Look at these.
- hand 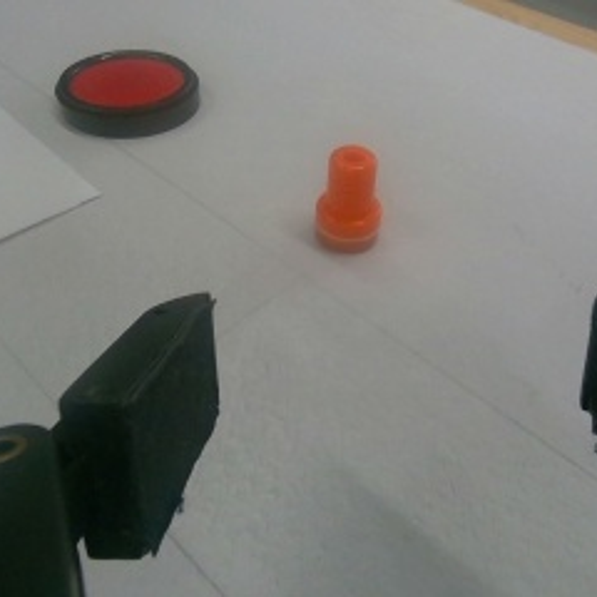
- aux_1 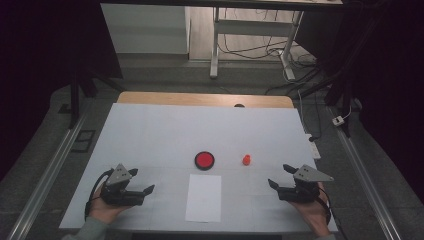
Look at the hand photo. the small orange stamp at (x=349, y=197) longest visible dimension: 0.040 m
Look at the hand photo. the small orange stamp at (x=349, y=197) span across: 0.024 m
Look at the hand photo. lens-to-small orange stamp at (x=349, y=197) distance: 0.199 m
